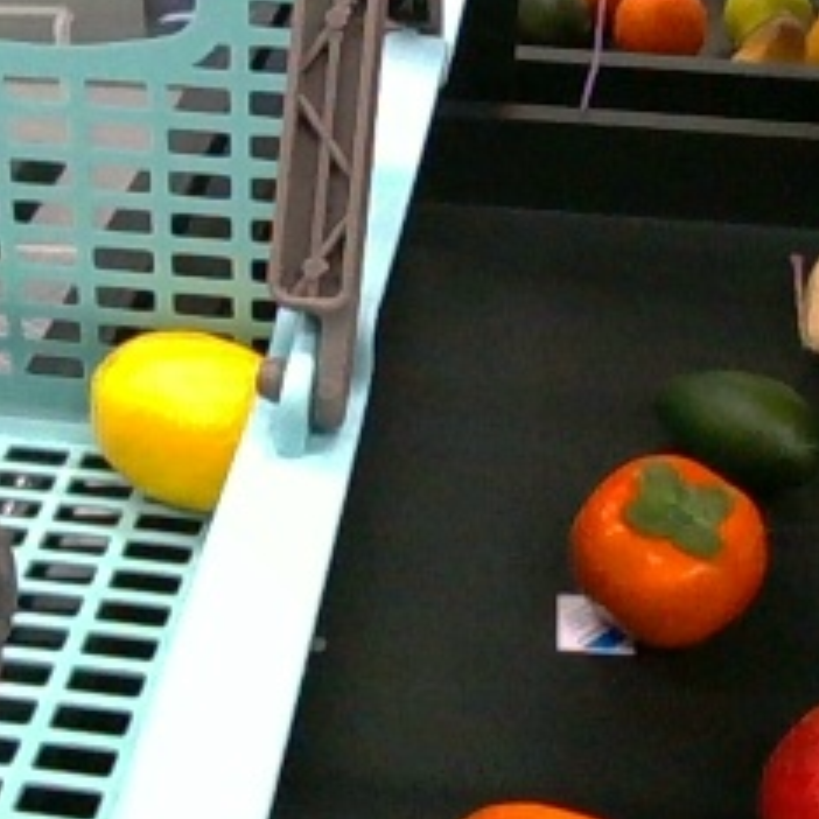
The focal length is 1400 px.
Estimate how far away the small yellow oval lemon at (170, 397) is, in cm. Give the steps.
Real span ≈ 5.5 cm
Edges: (139, 492), (193, 330)
Apparent span = √((193 − 139)² + (492 − 330)²) = 171 px
Distance from the camera = focal length × real span / apparent span = 1400 × 5.5 / 171 = 45.0 cm
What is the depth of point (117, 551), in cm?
44.3
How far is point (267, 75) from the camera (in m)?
0.443
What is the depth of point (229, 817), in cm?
15.9
